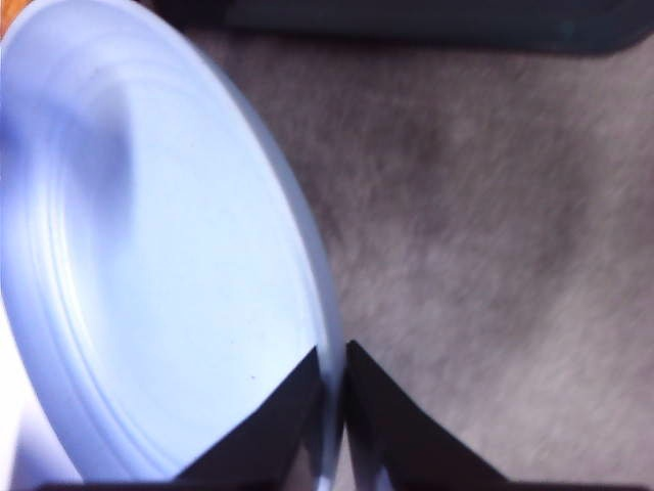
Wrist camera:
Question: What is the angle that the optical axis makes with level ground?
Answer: 58°

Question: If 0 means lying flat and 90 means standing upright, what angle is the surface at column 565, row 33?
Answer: 4°

